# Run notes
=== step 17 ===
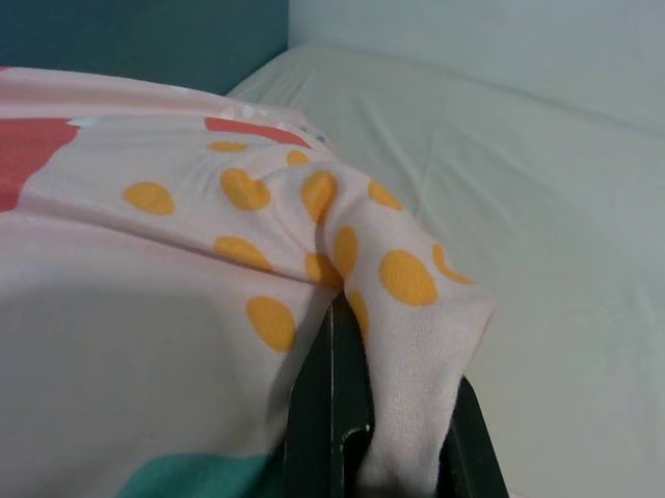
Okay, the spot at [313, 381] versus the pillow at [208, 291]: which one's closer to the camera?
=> the spot at [313, 381]
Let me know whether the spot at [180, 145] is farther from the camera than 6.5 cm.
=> yes
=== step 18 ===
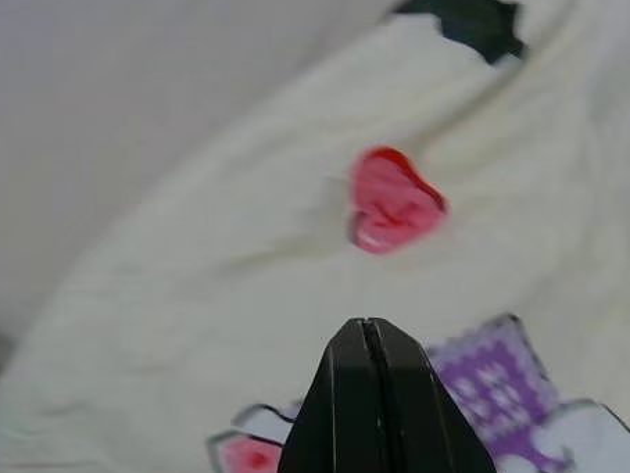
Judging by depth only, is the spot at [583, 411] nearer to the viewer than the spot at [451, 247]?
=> yes
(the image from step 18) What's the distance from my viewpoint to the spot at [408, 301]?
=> ~32.6 cm
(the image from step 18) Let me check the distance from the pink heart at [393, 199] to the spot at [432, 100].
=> ~8.2 cm
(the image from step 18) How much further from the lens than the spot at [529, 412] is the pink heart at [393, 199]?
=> ~6.6 cm
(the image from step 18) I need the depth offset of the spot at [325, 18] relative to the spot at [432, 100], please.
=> ~13.8 cm
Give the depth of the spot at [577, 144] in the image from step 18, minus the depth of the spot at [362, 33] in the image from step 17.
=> -49.5 cm
